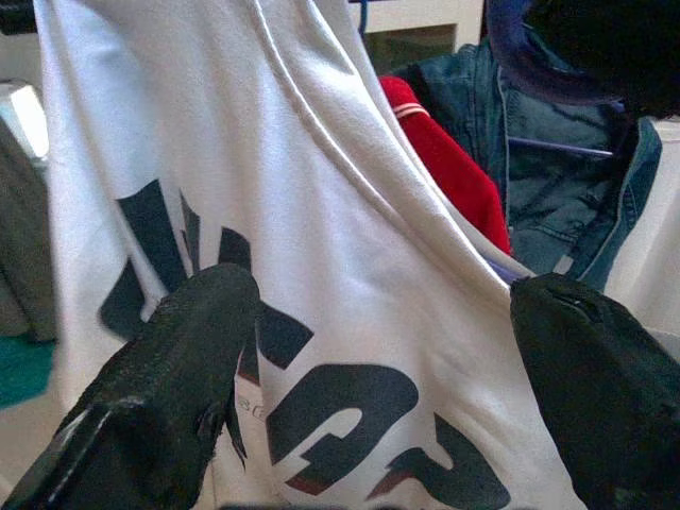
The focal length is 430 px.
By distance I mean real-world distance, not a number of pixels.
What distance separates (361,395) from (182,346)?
0.13 meters

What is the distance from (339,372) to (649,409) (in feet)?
0.44

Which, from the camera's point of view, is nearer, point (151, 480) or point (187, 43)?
point (151, 480)

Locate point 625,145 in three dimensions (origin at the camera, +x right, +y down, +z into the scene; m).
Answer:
(0.293, -0.116, 0.461)

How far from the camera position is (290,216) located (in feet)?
0.53

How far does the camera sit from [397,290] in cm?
16.8

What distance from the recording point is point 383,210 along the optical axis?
0.15 m

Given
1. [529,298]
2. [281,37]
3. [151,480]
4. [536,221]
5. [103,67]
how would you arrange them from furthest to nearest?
[536,221], [103,67], [281,37], [529,298], [151,480]

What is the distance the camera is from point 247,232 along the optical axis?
172 millimetres

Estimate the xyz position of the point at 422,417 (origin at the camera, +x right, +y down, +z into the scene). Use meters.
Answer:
(0.032, 0.070, 0.188)

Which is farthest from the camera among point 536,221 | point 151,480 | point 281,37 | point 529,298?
point 536,221

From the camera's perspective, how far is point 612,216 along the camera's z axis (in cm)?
46.1

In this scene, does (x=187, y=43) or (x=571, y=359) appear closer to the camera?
(x=571, y=359)

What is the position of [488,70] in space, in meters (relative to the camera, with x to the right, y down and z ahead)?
(0.141, -0.186, 0.439)

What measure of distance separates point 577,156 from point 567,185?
39 mm

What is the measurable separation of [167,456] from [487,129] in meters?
0.45

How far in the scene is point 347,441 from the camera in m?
0.20

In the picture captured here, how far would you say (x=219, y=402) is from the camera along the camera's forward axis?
79 mm

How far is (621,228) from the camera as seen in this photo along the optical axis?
494 millimetres

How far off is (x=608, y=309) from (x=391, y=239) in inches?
3.34

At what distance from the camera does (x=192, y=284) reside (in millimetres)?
84

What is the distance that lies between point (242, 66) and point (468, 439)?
0.555 feet
